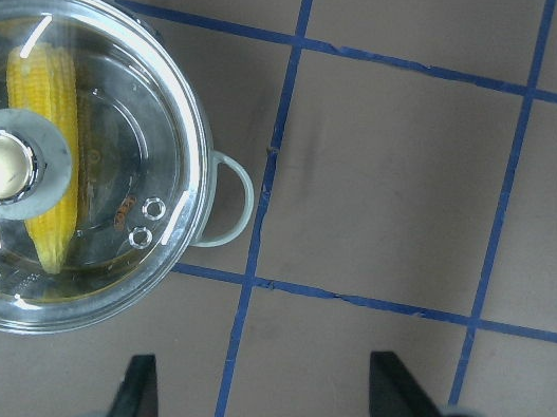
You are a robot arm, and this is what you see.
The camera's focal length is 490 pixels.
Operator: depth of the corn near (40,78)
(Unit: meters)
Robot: From where the picture was taken, the corn near (40,78) is about 0.369 m away.
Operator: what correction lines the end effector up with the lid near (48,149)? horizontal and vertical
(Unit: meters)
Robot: Lining the jaws up with the lid near (48,149) requires a translation of 0.123 m left and 0.075 m up.
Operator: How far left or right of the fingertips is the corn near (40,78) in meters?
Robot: Relative to the jaws, the side-to-side position of the corn near (40,78) is 0.152 m left.
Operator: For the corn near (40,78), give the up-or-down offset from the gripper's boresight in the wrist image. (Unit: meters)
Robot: From the hand camera's perspective, the corn near (40,78) is offset from the gripper centerline by 0.128 m up.
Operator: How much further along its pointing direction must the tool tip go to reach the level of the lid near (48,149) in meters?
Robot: The fingertips would draw even with the lid near (48,149) after a forward move of 0.151 m.
